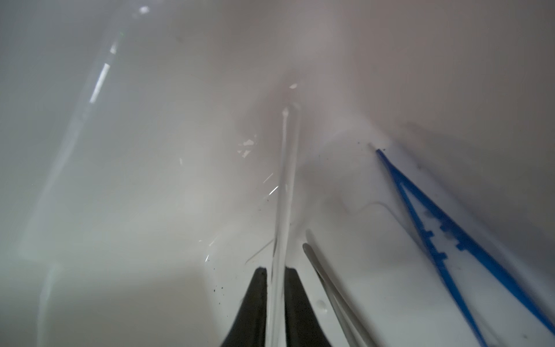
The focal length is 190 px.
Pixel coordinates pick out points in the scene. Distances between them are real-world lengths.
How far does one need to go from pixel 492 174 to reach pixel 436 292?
6.1 centimetres

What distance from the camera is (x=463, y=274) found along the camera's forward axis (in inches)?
3.70

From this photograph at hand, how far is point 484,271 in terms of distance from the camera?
90 mm

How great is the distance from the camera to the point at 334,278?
12.5 centimetres

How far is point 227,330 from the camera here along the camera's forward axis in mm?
161

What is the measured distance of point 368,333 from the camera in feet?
0.362

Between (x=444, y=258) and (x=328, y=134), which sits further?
(x=328, y=134)

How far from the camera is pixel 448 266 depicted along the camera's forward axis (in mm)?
97

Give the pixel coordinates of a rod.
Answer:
(283, 180)

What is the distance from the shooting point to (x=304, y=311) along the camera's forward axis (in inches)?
2.58

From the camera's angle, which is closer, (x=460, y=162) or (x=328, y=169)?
(x=460, y=162)

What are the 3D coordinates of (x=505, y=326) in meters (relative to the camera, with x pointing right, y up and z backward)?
(0.100, -0.065, -0.084)

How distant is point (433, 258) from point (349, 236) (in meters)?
0.042

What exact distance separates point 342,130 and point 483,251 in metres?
0.091

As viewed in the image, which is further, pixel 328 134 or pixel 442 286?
pixel 328 134

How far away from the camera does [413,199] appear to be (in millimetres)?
108

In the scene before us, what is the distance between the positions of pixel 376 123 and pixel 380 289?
0.306ft

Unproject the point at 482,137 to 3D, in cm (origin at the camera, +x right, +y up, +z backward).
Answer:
(10.3, 1.5, -9.7)
